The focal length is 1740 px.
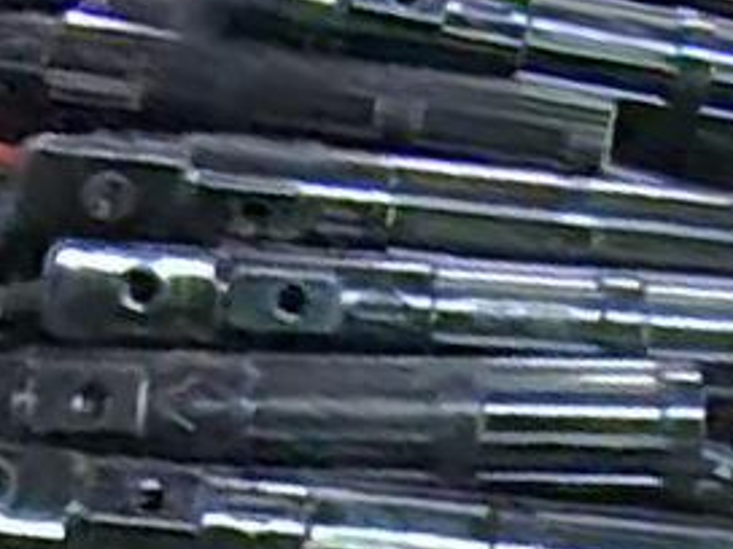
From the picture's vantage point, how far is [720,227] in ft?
1.465

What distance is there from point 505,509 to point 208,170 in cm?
11.3

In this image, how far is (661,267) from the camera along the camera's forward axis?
17.11 inches

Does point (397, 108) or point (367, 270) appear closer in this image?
point (367, 270)

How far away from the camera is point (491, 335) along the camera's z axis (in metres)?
0.414

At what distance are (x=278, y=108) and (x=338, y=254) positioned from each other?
2.97 inches

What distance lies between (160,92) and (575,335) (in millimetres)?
143

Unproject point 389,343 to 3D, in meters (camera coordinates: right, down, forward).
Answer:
(0.005, 0.016, 0.411)

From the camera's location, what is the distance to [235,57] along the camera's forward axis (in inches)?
19.13

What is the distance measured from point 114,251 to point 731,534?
15.9 centimetres

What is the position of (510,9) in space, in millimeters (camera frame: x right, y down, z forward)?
(40, -73, 488)

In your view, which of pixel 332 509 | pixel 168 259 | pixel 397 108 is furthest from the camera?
pixel 397 108

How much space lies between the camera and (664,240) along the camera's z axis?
1.446ft

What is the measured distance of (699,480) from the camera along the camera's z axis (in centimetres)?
39.2

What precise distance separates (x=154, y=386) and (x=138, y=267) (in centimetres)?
3.6

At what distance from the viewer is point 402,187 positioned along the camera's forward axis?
44.0cm

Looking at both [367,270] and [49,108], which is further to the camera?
[49,108]

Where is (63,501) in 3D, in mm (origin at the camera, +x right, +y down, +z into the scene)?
(-66, 49, 373)

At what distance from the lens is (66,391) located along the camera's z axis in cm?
39.8

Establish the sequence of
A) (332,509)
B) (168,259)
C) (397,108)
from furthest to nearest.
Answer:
(397,108), (168,259), (332,509)

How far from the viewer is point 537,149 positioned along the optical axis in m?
0.459

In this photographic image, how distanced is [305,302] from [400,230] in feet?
0.106

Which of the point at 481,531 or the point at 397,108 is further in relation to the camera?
the point at 397,108
